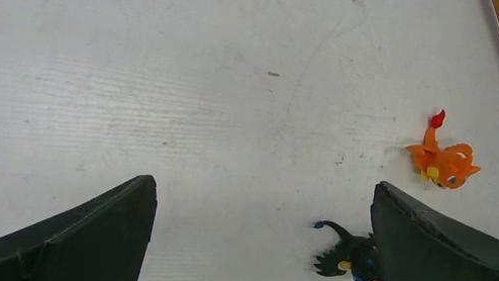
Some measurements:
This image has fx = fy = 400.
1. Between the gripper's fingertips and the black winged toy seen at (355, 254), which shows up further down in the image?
The black winged toy seen at (355, 254) is further down in the image.
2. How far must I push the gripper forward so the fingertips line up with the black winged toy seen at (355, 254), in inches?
3.0 in along the approach axis.
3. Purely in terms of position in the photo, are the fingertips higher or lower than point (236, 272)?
In the photo, the fingertips appear higher than point (236, 272).
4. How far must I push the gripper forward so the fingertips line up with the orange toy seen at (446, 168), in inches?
5.9 in along the approach axis.
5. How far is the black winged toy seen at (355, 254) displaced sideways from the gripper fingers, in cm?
My estimate is 7.9 cm right.
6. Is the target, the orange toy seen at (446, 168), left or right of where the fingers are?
Pretty sure it's right.
